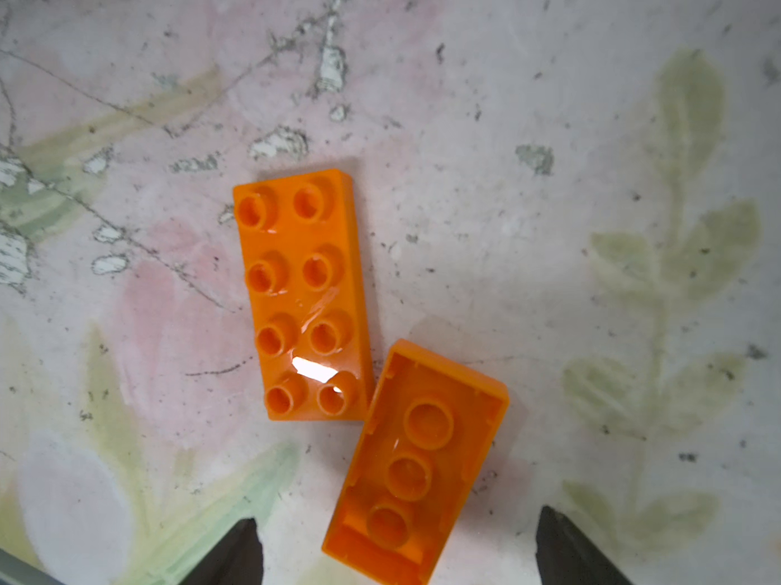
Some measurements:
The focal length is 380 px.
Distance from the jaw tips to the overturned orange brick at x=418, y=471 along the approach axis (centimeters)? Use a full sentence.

Ignoring sideways offset, the overturned orange brick at x=418, y=471 is ahead of the fingertips along the gripper's pointing direction by 1.3 cm.

